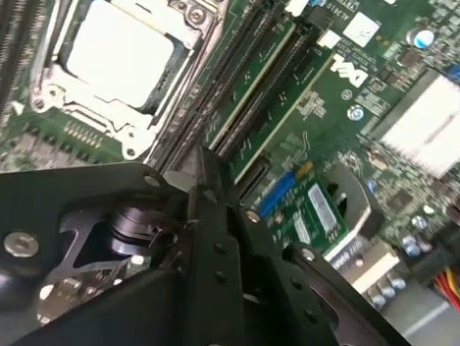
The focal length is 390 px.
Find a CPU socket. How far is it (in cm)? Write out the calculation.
Position in the image: (130, 36)
Endpoints: (44, 35), (195, 77)
Size in the image = sqrt((195 - 44)**2 + (77 - 35)**2) = 157 px
True size ~ 7.8 cm
Depth = focal length * true size / size in the image = 390 * 7.8 / 157 = 19.4 cm
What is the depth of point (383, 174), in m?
0.225
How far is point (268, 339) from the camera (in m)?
0.083
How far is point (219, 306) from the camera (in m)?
0.077
